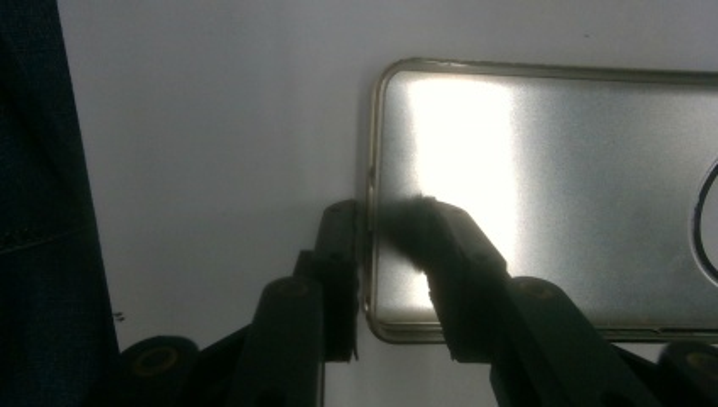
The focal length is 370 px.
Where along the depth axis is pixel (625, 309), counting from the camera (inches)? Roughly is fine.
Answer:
5 inches
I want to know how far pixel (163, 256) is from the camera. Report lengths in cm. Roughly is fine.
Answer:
11 centimeters
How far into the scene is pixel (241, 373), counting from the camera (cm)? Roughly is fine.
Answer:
5 centimeters
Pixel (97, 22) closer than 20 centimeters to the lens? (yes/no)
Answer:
yes
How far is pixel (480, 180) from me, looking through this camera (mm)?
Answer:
111 millimeters
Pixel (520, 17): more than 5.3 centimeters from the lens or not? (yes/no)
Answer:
yes
